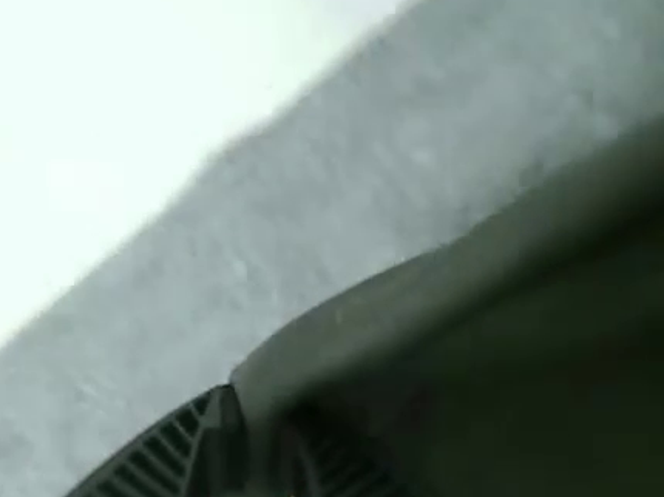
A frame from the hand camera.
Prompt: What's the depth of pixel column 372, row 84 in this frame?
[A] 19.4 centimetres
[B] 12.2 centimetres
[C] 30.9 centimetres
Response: C

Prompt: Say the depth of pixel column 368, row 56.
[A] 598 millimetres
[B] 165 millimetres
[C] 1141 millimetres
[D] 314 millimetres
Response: D

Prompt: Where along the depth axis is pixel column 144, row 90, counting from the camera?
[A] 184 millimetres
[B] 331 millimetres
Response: B

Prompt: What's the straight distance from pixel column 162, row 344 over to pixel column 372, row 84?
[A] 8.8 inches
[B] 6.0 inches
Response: B

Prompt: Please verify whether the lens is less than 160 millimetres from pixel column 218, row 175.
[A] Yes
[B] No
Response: B

